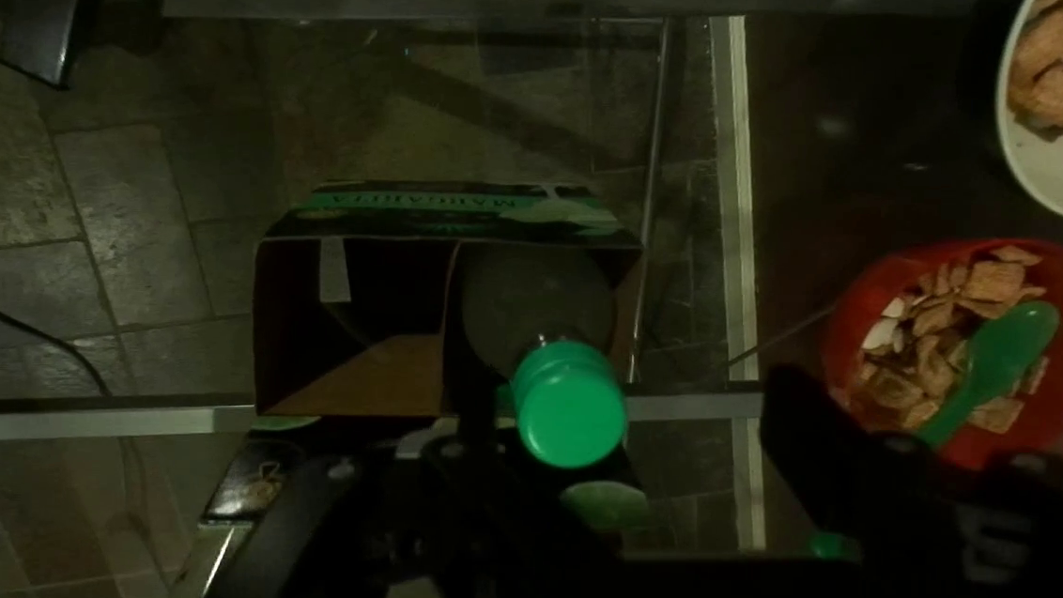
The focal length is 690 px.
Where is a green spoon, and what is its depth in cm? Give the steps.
Pixel: (1008, 344)
Edges: (967, 356), (1010, 392)
Apparent size = sqrt((1010 - 967)^2 + (392 - 356)^2) = 56 px
True size ≈ 2.6 cm
Depth = focal length * true size / apparent size = 690 * 2.6 / 56 = 32.0 cm
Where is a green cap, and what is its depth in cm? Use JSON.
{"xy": [569, 403], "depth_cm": 15.9}
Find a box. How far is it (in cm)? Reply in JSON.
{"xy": [398, 224], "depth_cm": 20.7}
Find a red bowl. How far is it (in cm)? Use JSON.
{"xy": [1062, 403], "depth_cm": 32.1}
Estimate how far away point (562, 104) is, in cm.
105.3
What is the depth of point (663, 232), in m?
1.13
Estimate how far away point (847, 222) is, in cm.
33.9
